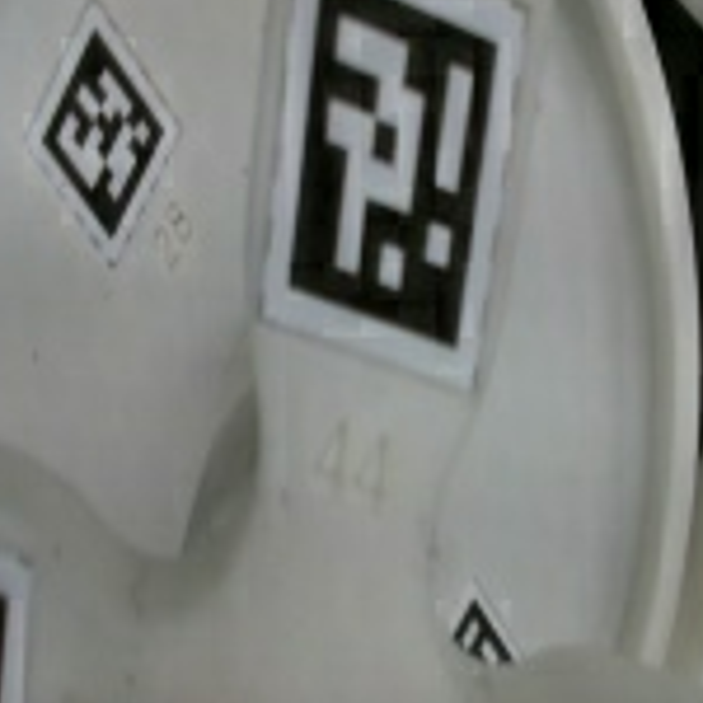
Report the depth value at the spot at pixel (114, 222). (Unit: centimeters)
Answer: About 18.9cm
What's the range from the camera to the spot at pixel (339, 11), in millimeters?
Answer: About 80mm
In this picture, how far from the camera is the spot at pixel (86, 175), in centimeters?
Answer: About 18.7cm
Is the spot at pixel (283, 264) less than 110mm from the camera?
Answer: Yes
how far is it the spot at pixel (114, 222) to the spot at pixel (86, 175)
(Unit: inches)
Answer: About 0.3in
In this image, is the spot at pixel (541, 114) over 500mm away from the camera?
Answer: No
